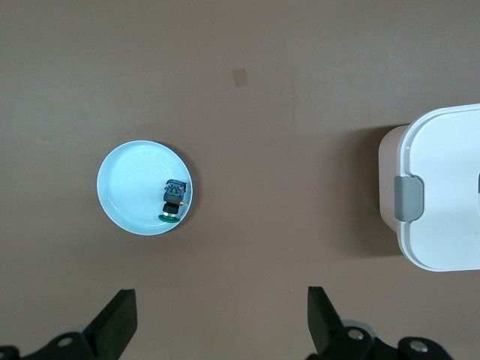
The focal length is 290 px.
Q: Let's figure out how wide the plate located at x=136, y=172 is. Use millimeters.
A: 185 millimetres
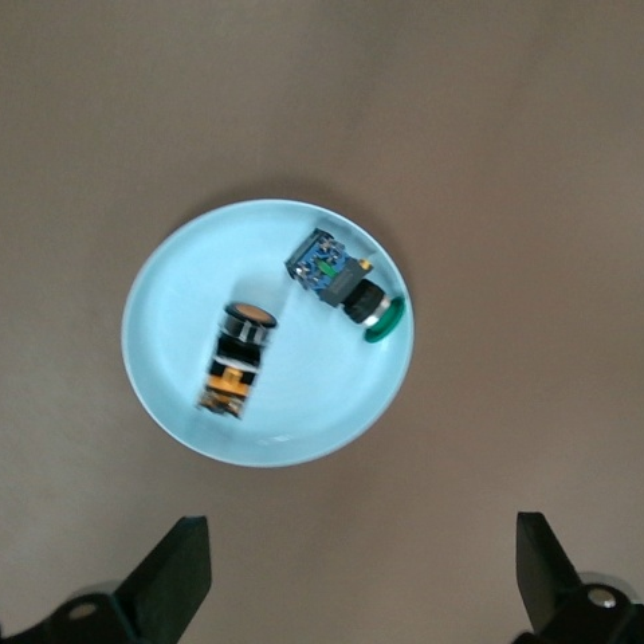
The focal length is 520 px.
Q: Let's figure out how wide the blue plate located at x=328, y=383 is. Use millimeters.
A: 185 millimetres
